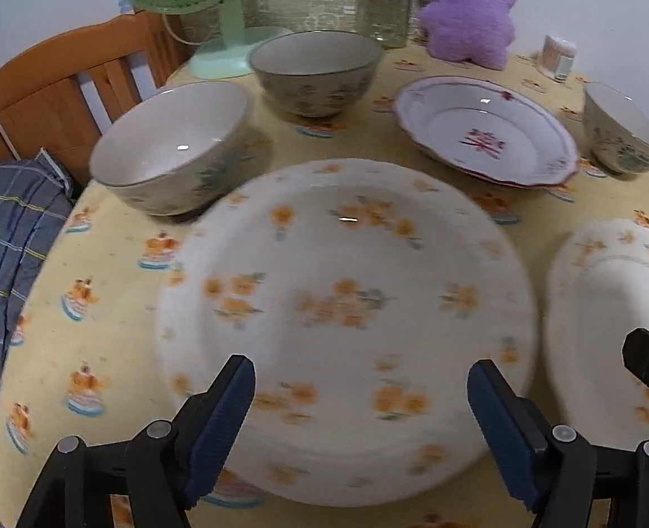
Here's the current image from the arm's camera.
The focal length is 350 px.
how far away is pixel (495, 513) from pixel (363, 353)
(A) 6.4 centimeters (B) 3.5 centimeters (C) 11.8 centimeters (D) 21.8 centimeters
(C)
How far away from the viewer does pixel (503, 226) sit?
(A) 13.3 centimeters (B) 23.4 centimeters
(B)
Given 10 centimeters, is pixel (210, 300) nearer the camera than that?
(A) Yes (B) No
(B)
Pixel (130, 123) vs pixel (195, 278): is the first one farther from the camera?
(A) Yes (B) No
(A)
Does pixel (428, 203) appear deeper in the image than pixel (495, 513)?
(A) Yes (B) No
(A)
